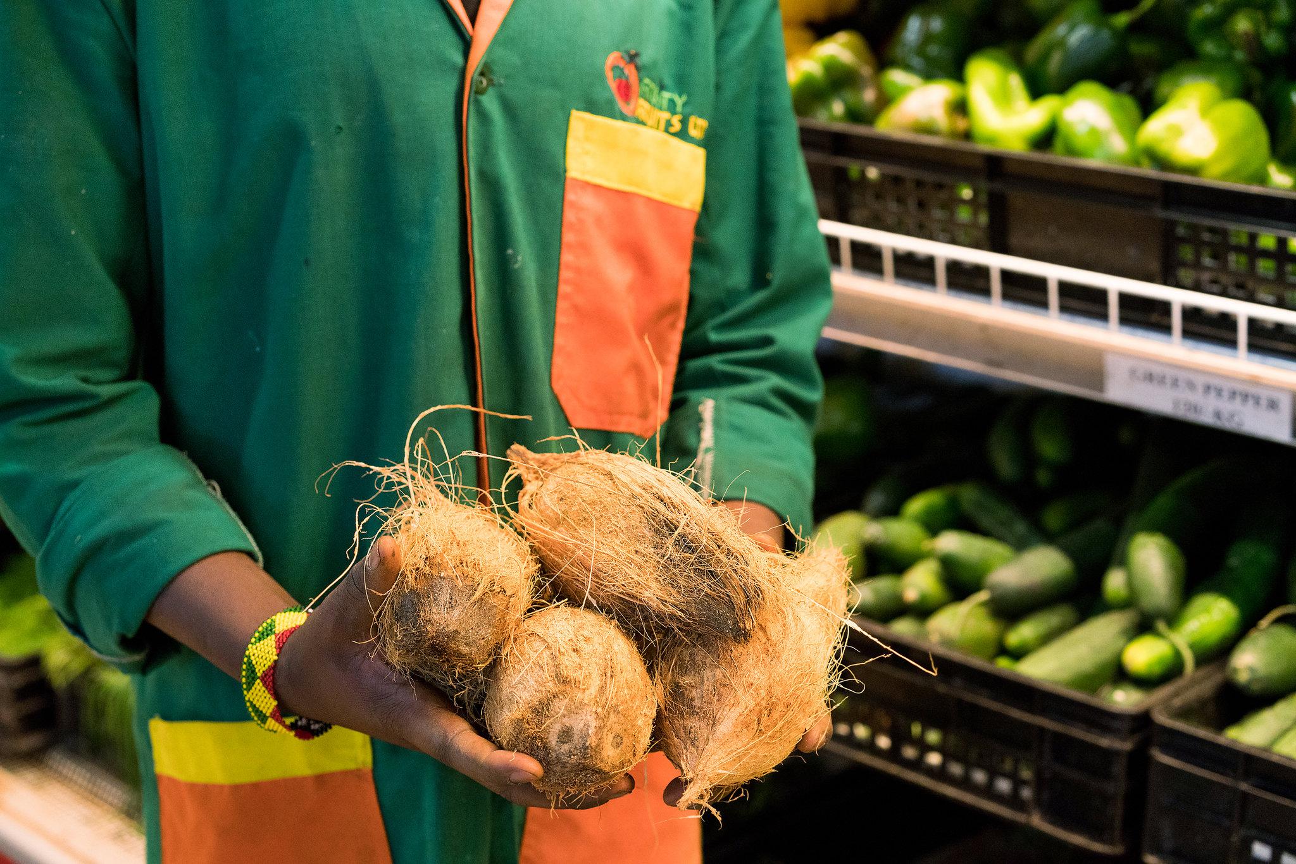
Question: Determine whether the cucumber at (1219, 600) or the beaded bracelet is closer to the camera.
Answer: Going with the beaded bracelet.

Question: From the viewpoint of this shot, is the brown coconut husk at (447, 579) under 2 metres away?
Answer: yes

Question: Please tell me the depth of the green bell pepper at (1207, 136) as seen from the camera. Use m.
Answer: The green bell pepper at (1207, 136) sits about 1.481 metres away.

Question: Depth estimate for the point at (38, 152), please. Use m.
Answer: Approximately 1.089 metres.

